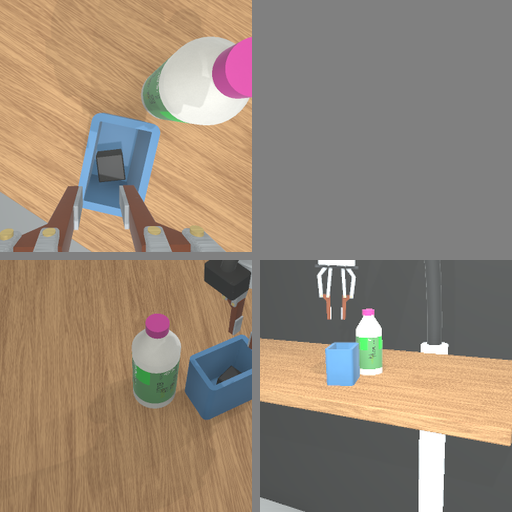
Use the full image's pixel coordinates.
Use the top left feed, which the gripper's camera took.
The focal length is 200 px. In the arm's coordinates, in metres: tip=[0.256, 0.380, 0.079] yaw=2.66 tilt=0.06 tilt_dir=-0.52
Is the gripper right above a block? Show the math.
Block: at (110, 165)
Spot straight below the gripper: (106, 150)
Error right in the image ≈ 0.005 m
Error up in the image ≈ -0.012 m
Image right, in the arm's axes = (cos(yaw), sin(yaw)) = (cos(2.66), sin(2.66)) = (-0.886, 0.463)
Image up, in the arm's axes = (-sin(yaw), cos(yaw)) = (-0.463, -0.886)
Move = error right × image right + error up × image up = 0.005 × (-0.886, 0.463) + (-0.012) × (-0.463, -0.886) = (0.001, 0.013) m
Goal = tip + move = (0.256, 0.380) + (0.001, 0.013) = (0.257, 0.393) m
Distance to move = √(0.001² + 0.013²) = 0.013 m
Lined up (within 0.02 m)? 0.013 < 0.02, so yes
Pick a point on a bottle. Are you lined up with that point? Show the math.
Bottle: at (203, 80)
Spot straight below the gripper: (106, 150)
Error right in the image ≈ 0.063 m
Error up in the image ≈ 0.069 m
Image right, in the arm's axes = (cos(yaw), sin(yaw)) = (cos(2.66), sin(2.66)) = (-0.886, 0.463)
Image up, in the arm's axes = (-sin(yaw), cos(yaw)) = (-0.463, -0.886)
Move = error right × image right + error up × image up = 0.063 × (-0.886, 0.463) + 0.069 × (-0.463, -0.886) = (-0.088, -0.032) m
Goal = tip + move = (0.256, 0.380) + (-0.088, -0.032) = (0.168, 0.348) m
Distance to move = √((-0.088)² + (-0.032)²) = 0.094 m
Lined up (within 0.02 m)? 0.094 ≥ 0.02, so no
